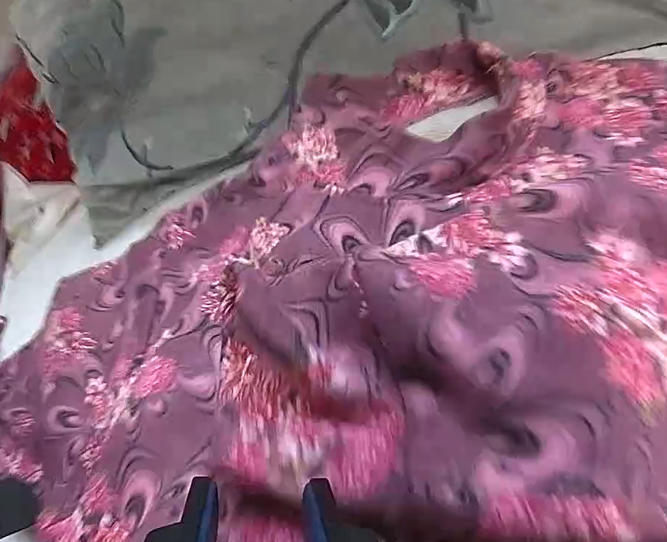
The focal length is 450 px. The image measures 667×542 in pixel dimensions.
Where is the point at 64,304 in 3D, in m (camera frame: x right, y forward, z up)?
(-0.192, 0.282, -0.018)

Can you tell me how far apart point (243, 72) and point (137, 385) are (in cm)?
20.0

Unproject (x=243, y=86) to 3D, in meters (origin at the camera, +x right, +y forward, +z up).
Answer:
(-0.052, 0.268, 0.121)

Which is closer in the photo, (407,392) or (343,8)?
(407,392)

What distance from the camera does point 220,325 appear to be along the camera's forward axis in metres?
0.18

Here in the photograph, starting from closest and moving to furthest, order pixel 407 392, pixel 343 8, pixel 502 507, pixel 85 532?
pixel 502 507
pixel 407 392
pixel 85 532
pixel 343 8

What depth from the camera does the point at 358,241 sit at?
0.17m

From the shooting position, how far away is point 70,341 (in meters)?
0.26

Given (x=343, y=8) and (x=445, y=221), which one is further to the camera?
(x=343, y=8)

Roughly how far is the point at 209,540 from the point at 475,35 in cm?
26.3

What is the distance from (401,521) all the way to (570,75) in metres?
0.21

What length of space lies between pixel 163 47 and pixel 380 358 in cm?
25.8

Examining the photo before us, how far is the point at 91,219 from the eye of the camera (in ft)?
1.14

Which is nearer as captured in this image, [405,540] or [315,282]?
[405,540]

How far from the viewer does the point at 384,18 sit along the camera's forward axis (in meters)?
0.23

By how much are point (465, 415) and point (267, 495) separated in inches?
2.61

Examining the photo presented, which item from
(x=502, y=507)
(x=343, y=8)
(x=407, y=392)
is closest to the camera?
(x=502, y=507)

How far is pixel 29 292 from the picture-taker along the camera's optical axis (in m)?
0.40

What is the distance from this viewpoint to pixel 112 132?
0.31 meters

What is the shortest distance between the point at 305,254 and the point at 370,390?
67mm

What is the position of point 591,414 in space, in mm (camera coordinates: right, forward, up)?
(73, 105, -34)

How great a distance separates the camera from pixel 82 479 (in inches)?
6.91

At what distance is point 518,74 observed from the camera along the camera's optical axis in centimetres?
18.3
